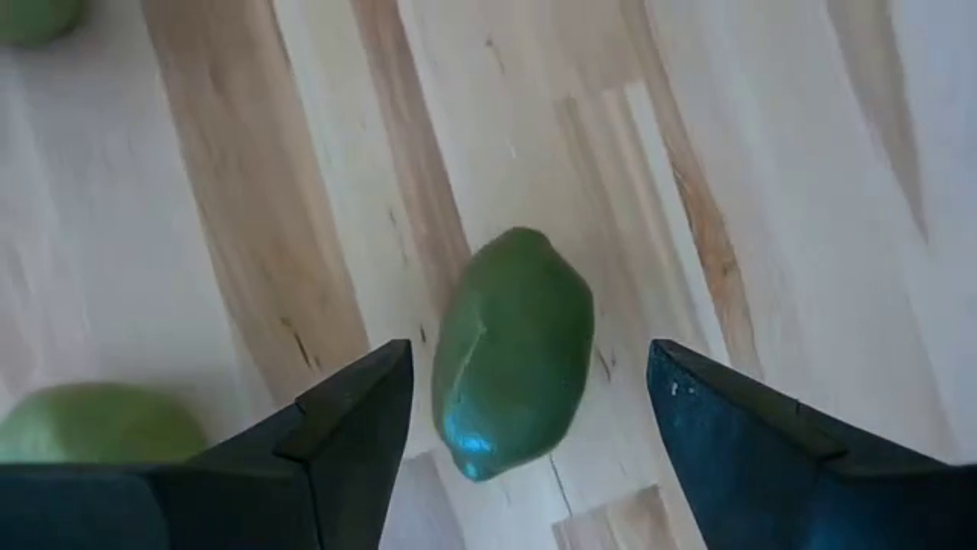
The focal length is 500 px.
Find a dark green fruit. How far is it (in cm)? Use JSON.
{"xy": [516, 326], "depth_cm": 13.7}
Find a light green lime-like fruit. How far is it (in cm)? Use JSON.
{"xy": [80, 422], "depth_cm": 13.4}
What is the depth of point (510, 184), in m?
0.188
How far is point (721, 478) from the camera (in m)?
0.078
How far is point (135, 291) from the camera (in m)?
0.167
